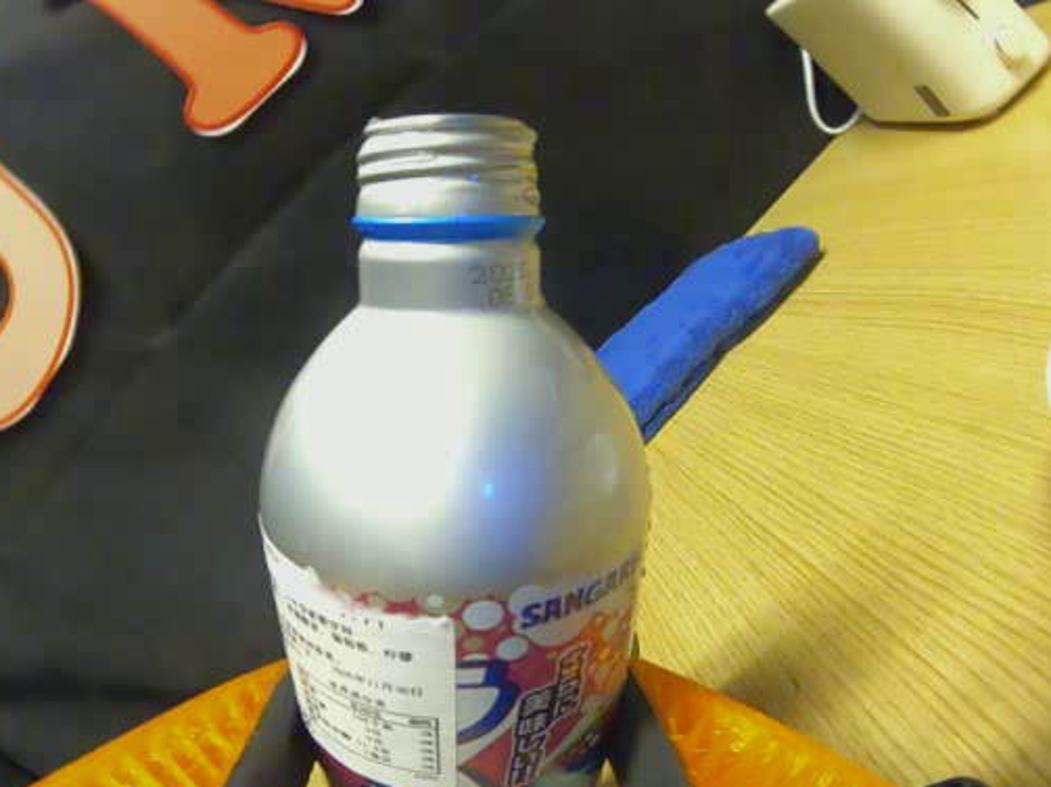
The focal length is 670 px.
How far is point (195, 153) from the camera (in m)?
0.48
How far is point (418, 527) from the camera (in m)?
0.08
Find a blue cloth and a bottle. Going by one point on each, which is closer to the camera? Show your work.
Blue cloth: at (719, 297), depth ≈ 42.8 cm
Bottle: at (450, 470), depth ≈ 8.5 cm
Depths: 8.5 < 42.8
Closer: bottle
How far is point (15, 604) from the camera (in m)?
0.55
